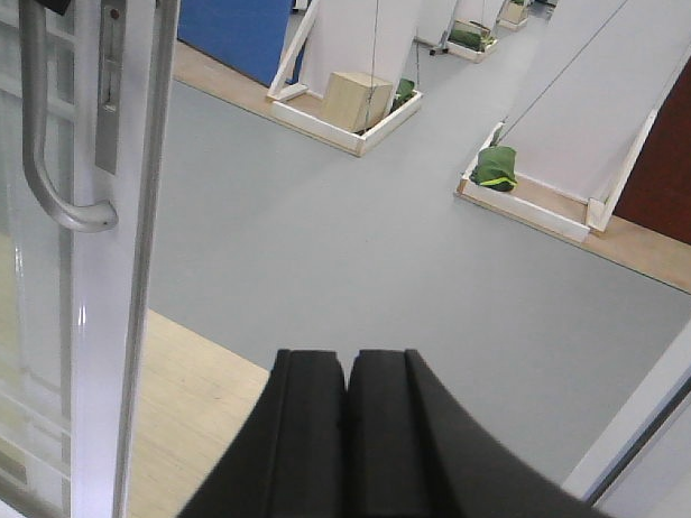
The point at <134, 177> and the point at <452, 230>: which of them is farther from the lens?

The point at <452, 230>.

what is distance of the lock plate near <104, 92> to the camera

~49 cm.

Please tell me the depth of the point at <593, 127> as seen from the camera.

~279 cm.

